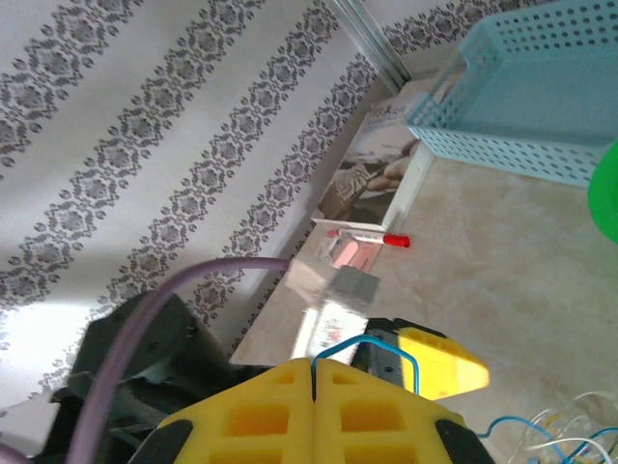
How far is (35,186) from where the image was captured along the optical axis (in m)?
0.543

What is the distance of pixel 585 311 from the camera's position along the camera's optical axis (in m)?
0.349

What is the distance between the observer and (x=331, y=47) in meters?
0.745

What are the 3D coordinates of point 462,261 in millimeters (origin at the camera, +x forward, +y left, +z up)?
(468, -189, -31)

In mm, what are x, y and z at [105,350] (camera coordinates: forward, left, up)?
(194, 105, -59)

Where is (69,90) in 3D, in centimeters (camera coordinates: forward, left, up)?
(54.0, 34.5, 20.9)

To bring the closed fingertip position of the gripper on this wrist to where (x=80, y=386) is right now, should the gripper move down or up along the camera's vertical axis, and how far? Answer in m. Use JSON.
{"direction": "down", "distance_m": 0.041}

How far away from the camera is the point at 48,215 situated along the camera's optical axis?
55.9 centimetres

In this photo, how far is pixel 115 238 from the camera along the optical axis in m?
0.615

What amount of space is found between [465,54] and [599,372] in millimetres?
461

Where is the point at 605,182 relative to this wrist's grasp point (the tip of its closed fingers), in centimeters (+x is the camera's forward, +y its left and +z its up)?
(20.9, -23.8, 7.9)

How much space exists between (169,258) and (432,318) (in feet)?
1.480

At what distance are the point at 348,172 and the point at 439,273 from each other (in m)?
0.270

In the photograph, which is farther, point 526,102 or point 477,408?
point 526,102

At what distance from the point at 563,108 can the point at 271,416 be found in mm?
557

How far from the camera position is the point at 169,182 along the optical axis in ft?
2.103

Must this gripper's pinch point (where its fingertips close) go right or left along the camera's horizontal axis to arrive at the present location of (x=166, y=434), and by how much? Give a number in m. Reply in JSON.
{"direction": "left", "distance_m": 0.023}

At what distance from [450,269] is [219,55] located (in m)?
0.505

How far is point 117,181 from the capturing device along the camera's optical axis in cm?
59.8

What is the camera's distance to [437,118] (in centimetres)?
57.8

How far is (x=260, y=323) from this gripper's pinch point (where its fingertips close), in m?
0.611

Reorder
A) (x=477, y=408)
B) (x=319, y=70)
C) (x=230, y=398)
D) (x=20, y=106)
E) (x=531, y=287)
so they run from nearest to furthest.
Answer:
1. (x=230, y=398)
2. (x=477, y=408)
3. (x=531, y=287)
4. (x=20, y=106)
5. (x=319, y=70)

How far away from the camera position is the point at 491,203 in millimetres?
482

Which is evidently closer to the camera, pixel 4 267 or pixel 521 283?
pixel 521 283

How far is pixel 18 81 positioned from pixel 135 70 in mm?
151

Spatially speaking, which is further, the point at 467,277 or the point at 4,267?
the point at 4,267

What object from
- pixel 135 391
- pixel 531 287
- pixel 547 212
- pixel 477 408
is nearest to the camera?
pixel 135 391
